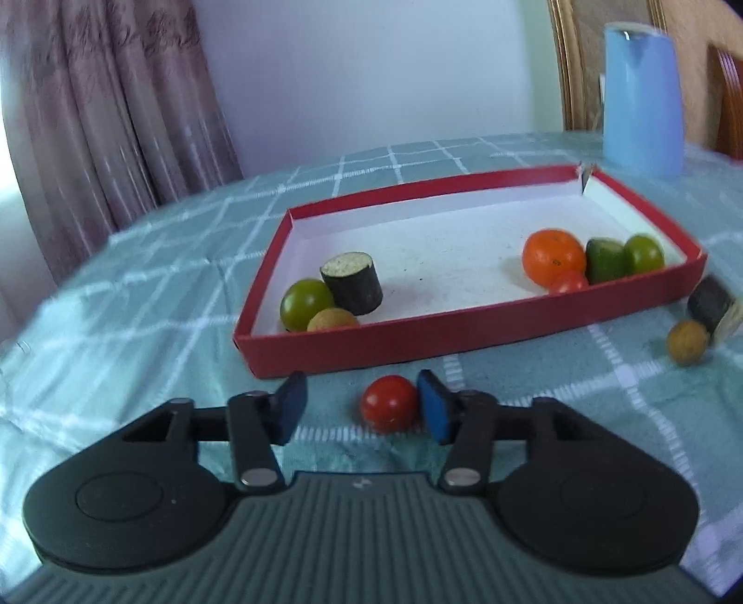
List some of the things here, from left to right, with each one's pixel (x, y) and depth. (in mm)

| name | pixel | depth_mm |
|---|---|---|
| green tomato | [305, 298] | 198 |
| small brown fruit | [331, 318] | 180 |
| dark eggplant piece | [352, 279] | 206 |
| red cherry tomato | [389, 404] | 140 |
| red and white tray | [446, 252] | 263 |
| orange tomato | [547, 254] | 192 |
| red cherry tomato | [570, 281] | 168 |
| green tomato | [644, 254] | 171 |

